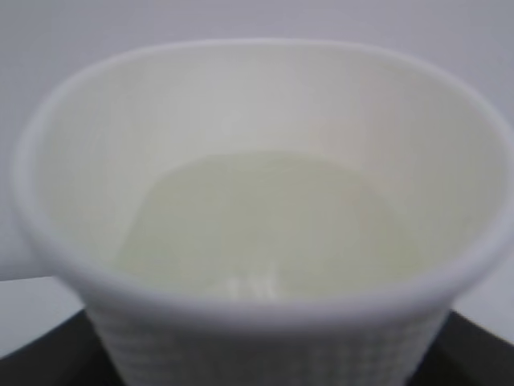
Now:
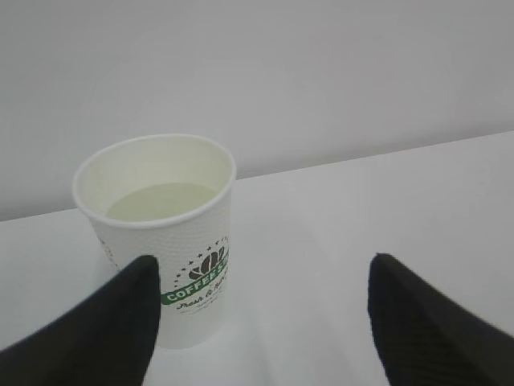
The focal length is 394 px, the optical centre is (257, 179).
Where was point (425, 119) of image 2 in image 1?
out of view
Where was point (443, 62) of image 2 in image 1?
out of view
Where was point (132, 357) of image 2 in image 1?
on the gripper
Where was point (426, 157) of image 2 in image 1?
out of view
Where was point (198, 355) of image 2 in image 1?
out of view
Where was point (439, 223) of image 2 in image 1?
out of view
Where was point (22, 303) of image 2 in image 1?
out of view
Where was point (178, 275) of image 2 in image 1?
out of view
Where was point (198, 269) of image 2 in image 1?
out of view
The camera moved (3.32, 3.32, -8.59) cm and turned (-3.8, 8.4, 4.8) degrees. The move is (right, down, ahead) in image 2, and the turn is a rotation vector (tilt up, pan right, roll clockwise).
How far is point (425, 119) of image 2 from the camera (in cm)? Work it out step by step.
In image 1: out of view, so can't triangulate
Depth by eye ≈ 46.2 cm
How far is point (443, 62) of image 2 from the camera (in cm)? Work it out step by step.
In image 1: out of view, so can't triangulate
Depth by eye ≈ 42.1 cm
